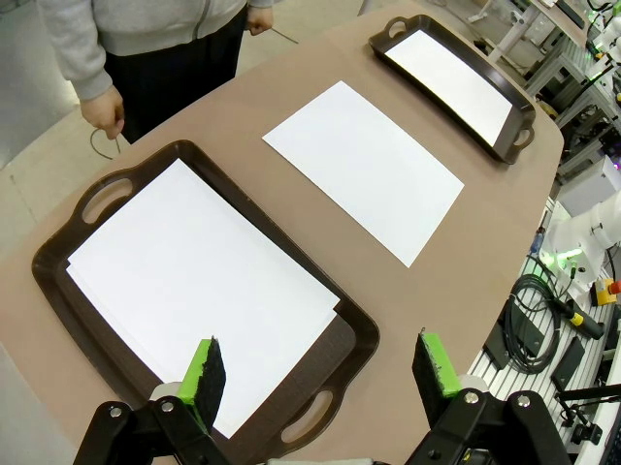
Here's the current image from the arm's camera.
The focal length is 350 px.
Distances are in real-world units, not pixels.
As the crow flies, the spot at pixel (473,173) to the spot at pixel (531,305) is 37.8 centimetres.
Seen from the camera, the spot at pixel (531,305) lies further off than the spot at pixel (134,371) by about 34.8 centimetres.
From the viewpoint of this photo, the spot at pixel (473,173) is 60.5 centimetres away.
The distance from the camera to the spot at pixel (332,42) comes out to 64.8 centimetres.
